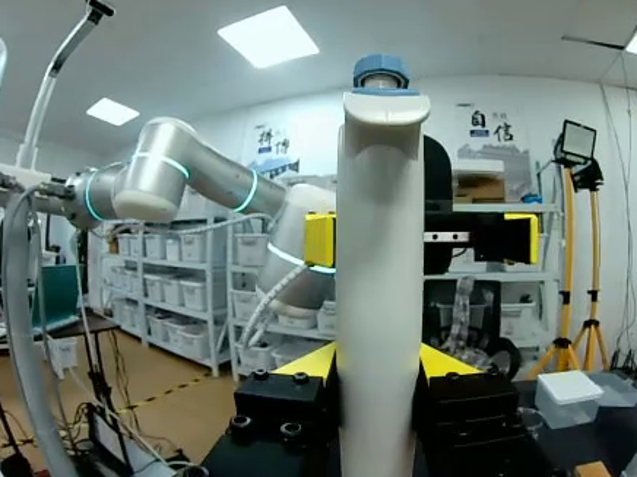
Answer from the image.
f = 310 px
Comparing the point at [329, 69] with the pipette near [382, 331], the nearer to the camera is the pipette near [382, 331].
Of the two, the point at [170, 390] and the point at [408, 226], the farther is the point at [170, 390].
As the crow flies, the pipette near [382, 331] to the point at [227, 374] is 2.71 m.
